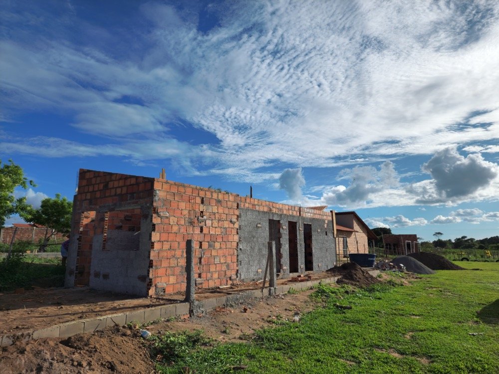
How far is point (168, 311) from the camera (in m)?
6.227
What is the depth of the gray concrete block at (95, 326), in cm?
518.8
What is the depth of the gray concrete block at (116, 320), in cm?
545.7
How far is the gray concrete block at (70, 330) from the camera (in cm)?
494.1
